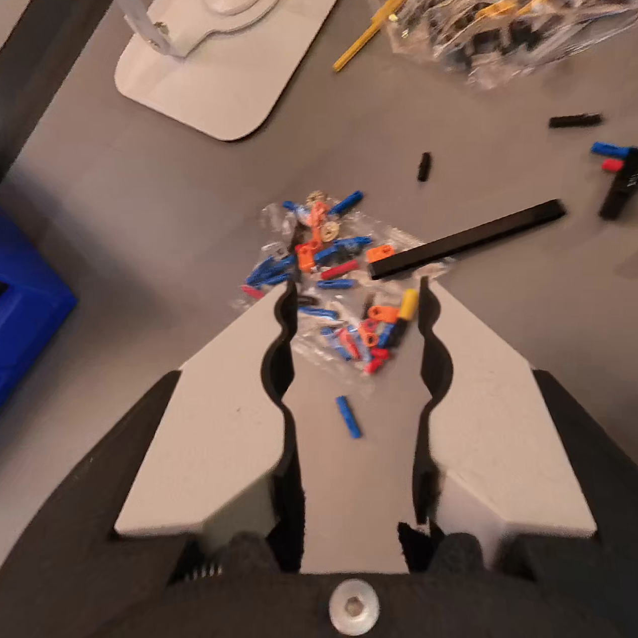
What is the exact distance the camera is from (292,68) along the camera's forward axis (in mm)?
284

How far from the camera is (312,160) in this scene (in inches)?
10.47

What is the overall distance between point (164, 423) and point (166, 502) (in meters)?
0.02

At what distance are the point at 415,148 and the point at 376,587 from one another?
0.24 meters

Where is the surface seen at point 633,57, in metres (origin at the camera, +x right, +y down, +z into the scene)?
(0.164, -0.135, 0.196)

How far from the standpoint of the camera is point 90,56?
0.38 metres

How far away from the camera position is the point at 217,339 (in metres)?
0.11

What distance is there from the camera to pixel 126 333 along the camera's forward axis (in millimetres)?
300

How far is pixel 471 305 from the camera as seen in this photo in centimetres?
20.7

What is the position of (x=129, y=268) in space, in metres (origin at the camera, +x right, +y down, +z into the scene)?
(-0.135, -0.037, 0.312)

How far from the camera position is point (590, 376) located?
0.581ft

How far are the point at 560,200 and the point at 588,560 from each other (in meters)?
0.19

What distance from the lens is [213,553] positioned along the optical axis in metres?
0.07

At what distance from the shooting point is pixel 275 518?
77 millimetres

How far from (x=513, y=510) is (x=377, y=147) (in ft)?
0.76

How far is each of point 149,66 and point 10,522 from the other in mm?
358

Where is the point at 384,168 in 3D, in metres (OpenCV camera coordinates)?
(0.042, -0.091, 0.243)
